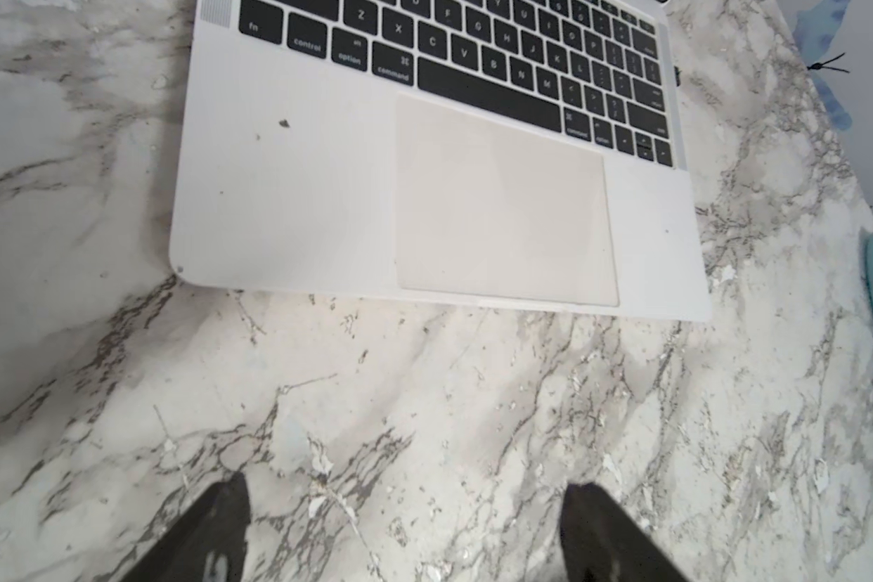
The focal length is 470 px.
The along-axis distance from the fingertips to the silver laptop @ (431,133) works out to 15.6cm.
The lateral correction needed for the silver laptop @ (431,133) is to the right.
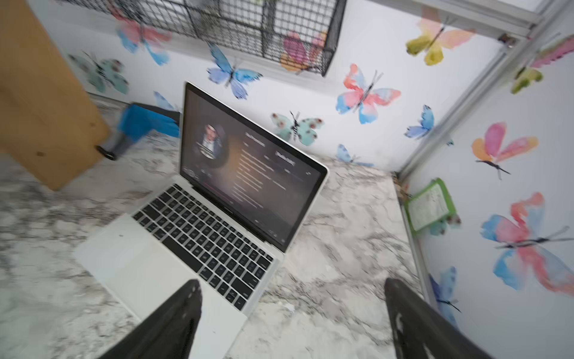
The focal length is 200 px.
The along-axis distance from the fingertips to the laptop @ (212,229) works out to 26.1cm.
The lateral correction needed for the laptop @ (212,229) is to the left.
